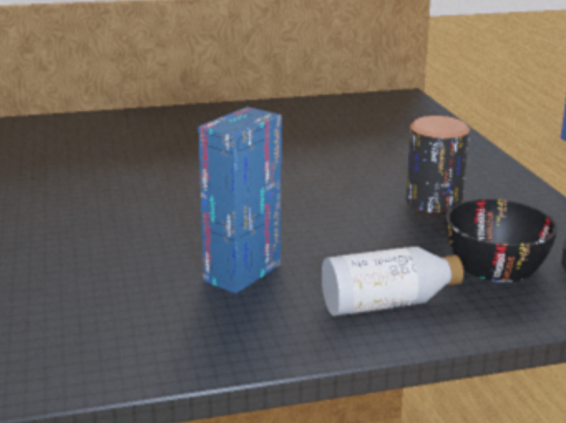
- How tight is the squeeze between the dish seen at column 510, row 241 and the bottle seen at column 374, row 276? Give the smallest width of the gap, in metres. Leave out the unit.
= 0.026
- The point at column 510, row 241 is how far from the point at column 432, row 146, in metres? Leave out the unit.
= 0.150
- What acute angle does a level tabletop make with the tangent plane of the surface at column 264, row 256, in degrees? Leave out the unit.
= 90
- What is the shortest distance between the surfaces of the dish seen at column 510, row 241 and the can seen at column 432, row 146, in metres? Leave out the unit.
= 0.074
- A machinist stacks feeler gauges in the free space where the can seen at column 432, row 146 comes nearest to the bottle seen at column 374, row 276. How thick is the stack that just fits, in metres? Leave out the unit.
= 0.184
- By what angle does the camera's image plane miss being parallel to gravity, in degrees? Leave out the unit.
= 25
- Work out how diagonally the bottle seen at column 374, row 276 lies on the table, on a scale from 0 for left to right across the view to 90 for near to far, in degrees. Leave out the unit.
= 15
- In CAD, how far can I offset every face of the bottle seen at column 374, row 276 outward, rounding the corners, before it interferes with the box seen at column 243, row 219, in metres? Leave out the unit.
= 0.077
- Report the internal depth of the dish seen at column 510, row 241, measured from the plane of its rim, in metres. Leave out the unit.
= 0.048
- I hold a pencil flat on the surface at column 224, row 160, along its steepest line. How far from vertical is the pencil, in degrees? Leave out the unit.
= 0
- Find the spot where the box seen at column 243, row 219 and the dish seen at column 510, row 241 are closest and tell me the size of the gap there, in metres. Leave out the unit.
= 0.186
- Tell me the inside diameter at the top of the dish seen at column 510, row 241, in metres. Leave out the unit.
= 0.115
